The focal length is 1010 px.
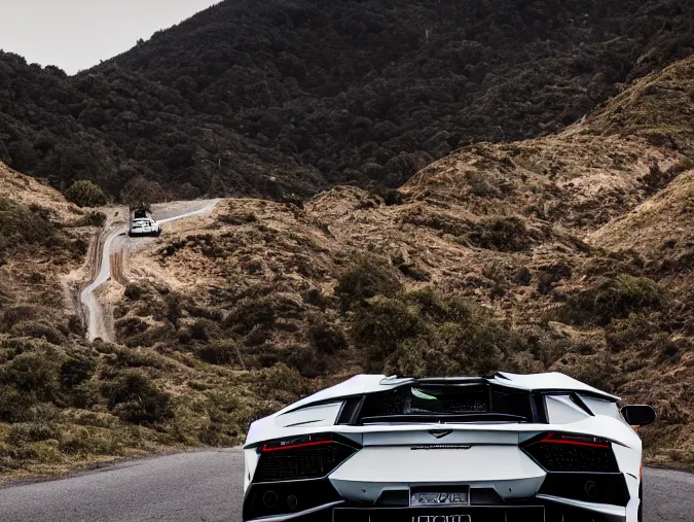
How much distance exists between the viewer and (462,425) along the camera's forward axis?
6275 millimetres

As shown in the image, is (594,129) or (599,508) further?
(594,129)

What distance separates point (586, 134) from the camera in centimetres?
7281

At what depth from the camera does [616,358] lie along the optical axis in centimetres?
2992

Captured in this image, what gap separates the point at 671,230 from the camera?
154 ft

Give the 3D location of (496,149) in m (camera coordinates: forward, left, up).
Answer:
(69.06, -10.05, 7.52)

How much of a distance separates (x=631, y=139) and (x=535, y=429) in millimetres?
65790

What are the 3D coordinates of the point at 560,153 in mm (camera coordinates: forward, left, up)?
(68920, -14322, 7195)

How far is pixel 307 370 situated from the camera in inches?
1383

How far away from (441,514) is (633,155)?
64.0 meters

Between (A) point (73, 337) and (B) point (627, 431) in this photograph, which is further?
(A) point (73, 337)

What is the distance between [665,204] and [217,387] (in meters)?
29.8

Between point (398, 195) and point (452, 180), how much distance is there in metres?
3.81

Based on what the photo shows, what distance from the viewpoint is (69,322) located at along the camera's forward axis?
38586 mm

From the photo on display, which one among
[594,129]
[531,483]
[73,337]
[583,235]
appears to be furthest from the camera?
[594,129]

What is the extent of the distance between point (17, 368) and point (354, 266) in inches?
879

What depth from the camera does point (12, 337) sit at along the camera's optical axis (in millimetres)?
31546

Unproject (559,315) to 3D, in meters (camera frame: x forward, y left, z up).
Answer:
(39.37, -8.10, -2.07)

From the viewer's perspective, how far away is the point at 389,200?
2499 inches

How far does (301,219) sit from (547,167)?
18.7m

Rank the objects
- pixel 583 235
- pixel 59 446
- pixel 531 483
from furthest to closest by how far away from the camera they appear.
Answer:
pixel 583 235 → pixel 59 446 → pixel 531 483

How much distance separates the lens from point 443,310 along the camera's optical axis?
130ft

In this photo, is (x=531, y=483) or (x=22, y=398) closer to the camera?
(x=531, y=483)
